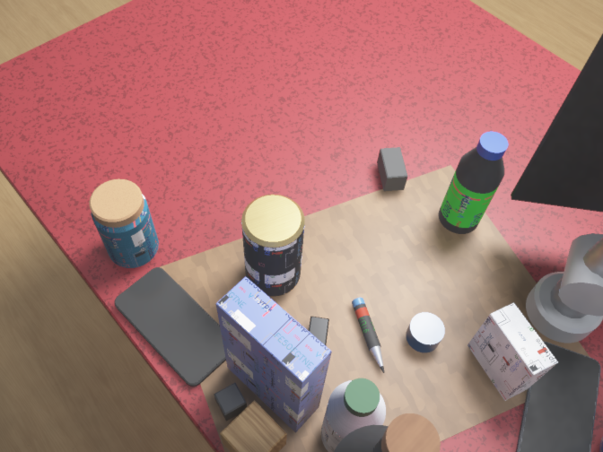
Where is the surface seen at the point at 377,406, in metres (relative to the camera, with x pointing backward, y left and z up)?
(-0.535, -0.066, -0.159)

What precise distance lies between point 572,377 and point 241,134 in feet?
1.675

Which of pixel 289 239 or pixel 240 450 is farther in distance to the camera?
pixel 289 239

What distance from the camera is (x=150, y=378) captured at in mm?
1401

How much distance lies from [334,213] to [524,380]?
30.0cm

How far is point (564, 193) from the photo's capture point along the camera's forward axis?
2.270 feet

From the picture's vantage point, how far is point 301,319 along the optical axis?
0.699 m

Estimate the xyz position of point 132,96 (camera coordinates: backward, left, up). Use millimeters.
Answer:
(-879, 248, 190)

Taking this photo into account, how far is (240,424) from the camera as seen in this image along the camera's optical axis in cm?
58.7

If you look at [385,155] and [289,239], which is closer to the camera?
[289,239]

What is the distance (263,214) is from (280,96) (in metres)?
0.317

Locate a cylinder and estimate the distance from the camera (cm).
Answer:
(424,332), 67.0 cm

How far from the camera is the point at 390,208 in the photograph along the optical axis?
788mm

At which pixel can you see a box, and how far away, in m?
(273, 353), 0.503 m

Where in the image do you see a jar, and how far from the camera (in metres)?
(124, 223), 0.646 metres

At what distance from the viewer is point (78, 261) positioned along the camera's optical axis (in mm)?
729

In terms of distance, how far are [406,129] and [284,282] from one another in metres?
0.317

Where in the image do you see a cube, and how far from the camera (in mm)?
[254, 432], 584 mm

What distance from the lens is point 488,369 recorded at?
0.665 m

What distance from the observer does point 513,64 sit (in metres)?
0.945

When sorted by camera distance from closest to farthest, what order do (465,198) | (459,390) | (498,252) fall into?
1. (459,390)
2. (465,198)
3. (498,252)
